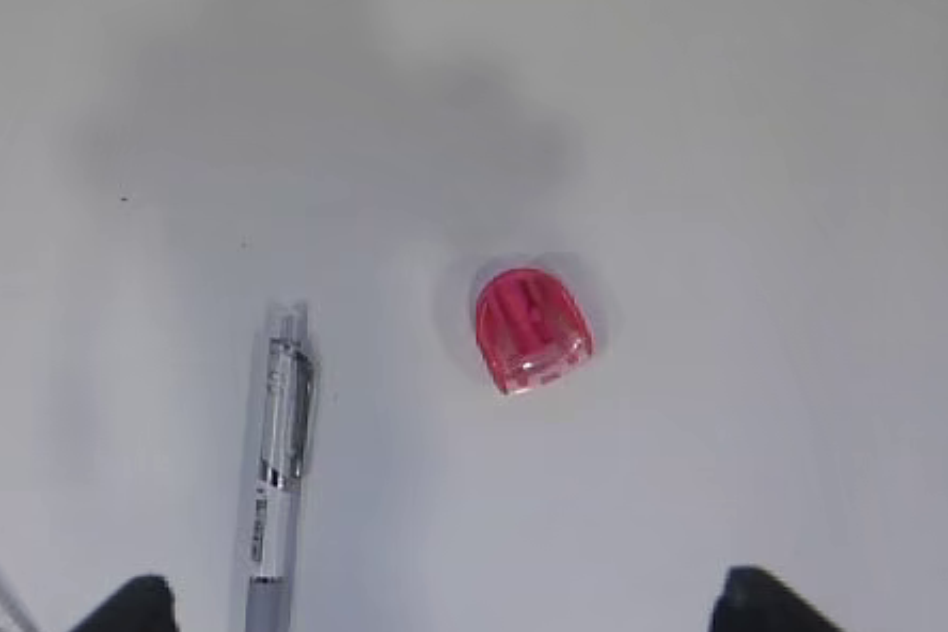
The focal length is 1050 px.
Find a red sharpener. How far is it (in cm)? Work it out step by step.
Pixel: (534, 338)
Edges: (501, 273), (554, 378)
Size in the image = sqrt((554 - 501)**2 + (378 - 273)**2) = 118 px
True size ~ 4.0 cm
Depth = focal length * true size / size in the image = 1050 * 4.0 / 118 = 35.6 cm
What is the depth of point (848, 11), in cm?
36.8
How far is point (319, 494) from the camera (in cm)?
37.5
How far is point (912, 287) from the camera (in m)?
0.36
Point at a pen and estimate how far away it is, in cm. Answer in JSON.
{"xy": [287, 359], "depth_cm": 36.8}
